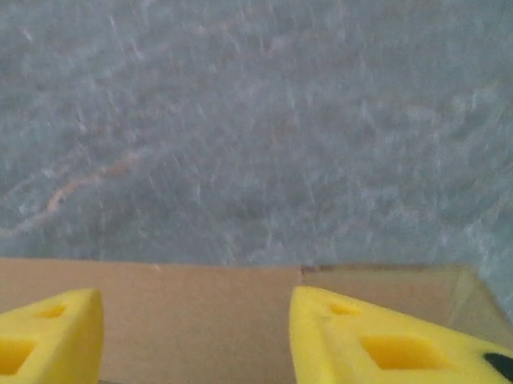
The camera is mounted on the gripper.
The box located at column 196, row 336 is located 6 centimeters from the end effector's fingertips.
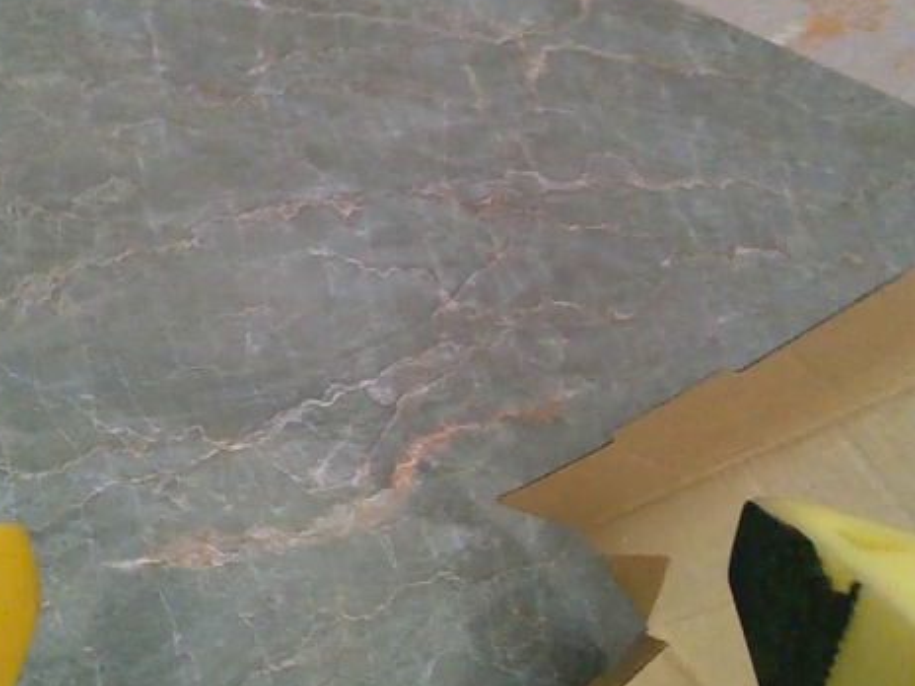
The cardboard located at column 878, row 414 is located 16 centimeters from the end effector's fingertips.
